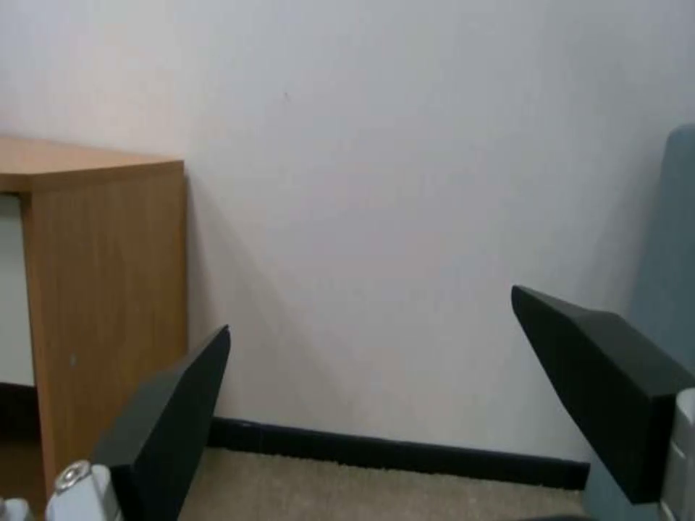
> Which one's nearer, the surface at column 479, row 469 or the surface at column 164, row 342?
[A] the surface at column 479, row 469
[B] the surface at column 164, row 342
B
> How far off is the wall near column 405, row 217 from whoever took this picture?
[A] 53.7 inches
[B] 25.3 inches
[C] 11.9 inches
B
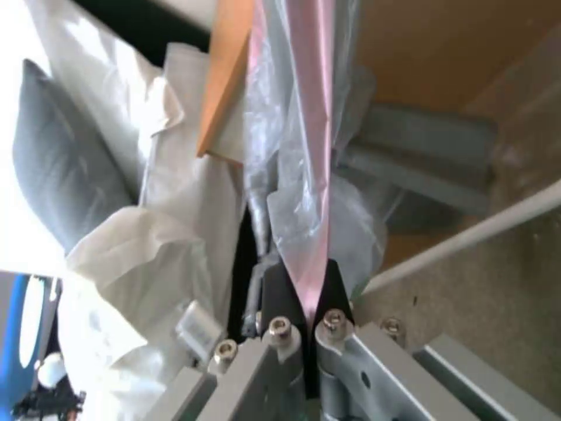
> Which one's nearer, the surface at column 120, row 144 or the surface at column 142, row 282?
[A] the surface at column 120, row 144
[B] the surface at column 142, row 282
B
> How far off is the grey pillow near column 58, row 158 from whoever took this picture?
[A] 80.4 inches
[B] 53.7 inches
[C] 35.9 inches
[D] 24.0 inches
D
